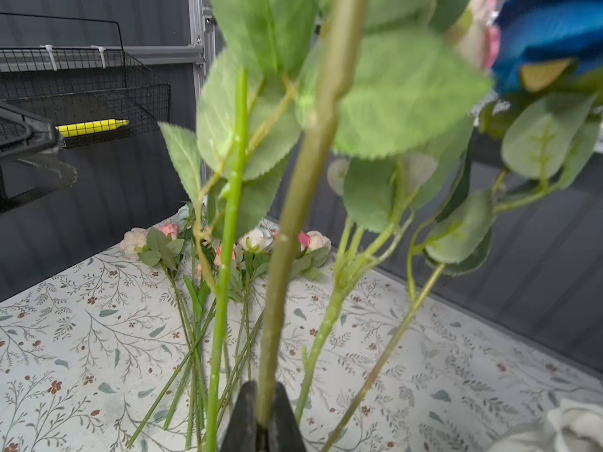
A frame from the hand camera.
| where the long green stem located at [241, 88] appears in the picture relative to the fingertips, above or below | above |
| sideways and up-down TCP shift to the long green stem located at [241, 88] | 0.2 in to the left / 3.5 in up |
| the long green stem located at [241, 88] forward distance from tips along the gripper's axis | 1.8 in |
